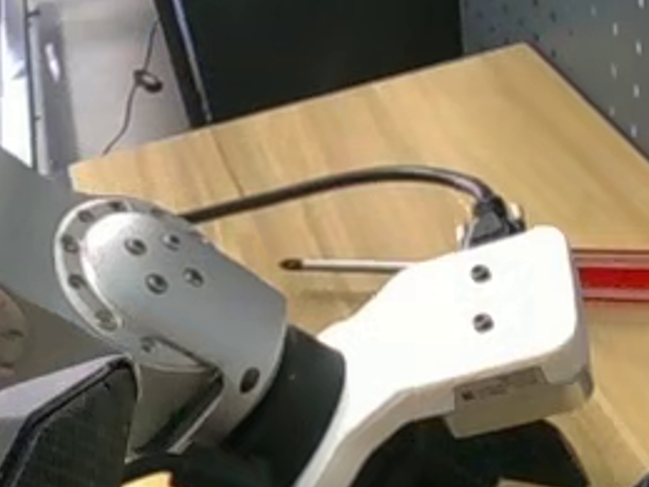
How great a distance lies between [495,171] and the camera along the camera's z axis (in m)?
0.52

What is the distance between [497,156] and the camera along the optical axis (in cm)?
53.1

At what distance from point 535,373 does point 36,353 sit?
121 millimetres

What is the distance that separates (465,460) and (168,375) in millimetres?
101

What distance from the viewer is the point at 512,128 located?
1.813 ft

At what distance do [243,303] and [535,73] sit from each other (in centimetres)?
38.7

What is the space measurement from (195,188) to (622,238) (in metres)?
0.23

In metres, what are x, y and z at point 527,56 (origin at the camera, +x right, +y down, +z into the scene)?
(0.127, -0.116, 0.615)

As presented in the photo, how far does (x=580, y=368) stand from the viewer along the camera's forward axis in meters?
0.24

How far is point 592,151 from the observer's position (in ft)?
1.71

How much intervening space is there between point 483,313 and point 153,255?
3.32 inches

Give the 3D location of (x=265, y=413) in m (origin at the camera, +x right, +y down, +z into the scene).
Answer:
(-0.015, 0.045, 0.259)

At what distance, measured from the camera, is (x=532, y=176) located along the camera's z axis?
1.673 feet

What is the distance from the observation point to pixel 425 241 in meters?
0.48

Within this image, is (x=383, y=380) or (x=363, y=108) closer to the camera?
(x=383, y=380)

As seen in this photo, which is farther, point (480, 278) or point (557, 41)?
point (557, 41)

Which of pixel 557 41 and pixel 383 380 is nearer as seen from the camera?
pixel 383 380

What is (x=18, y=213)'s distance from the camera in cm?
23.6

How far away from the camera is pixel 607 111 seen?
1.765 feet

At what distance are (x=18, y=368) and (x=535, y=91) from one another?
411mm

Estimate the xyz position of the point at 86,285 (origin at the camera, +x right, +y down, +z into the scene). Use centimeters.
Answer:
(-5.7, 1.1, 24.0)
